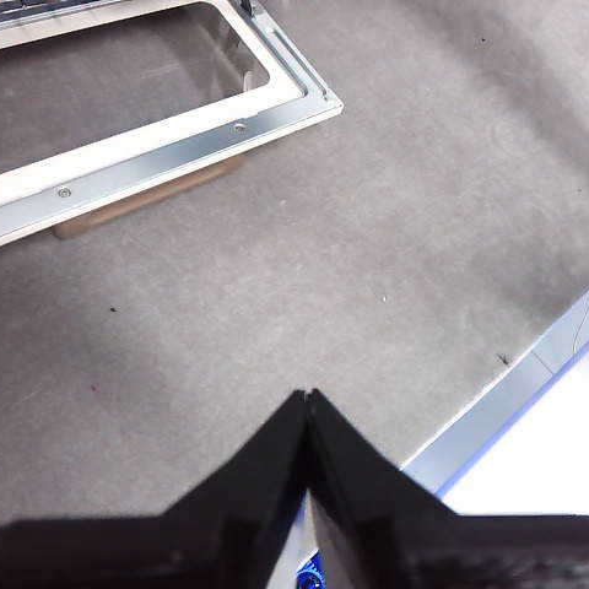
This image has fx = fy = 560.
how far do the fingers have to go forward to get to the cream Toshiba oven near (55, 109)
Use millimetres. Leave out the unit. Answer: 310
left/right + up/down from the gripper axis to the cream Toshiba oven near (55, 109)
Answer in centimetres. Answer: 17.7 left / 5.5 up
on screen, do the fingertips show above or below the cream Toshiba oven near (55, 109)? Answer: below
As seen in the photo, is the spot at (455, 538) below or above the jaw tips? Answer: below
